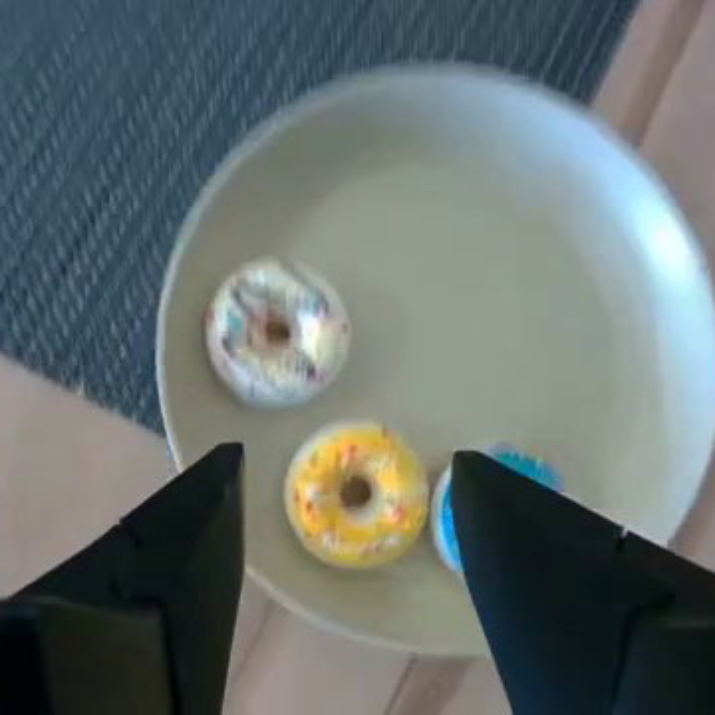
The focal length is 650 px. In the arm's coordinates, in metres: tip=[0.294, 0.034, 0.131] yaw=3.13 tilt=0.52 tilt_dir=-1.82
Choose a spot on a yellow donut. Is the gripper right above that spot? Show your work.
Yellow donut: at (358, 489)
Going straight down, the gripper lands at: (287, 473)
Gap right in the picture ≈ 0.024 m
Gap up in the picture ≈ -0.005 m
Picture right, in the arm's axes = (cos(yaw), sin(yaw)) = (cos(3.13), sin(3.13)) = (-1.000, 0.012)
Picture up, in the arm's axes = (-sin(yaw), cos(yaw)) = (-0.012, -1.000)
Move = gap right · picture right + gap up · picture up = 0.024 · (-1.000, 0.012) + (-0.005) · (-0.012, -1.000) = (-0.024, 0.005) m
New position = tip + move = (0.294, 0.034) + (-0.024, 0.005) = (0.270, 0.039) m
Distance to move = √((-0.024)² + 0.005²) = 0.025 m
Lined up (within 0.02 m)? 0.025 ≥ 0.02, so no
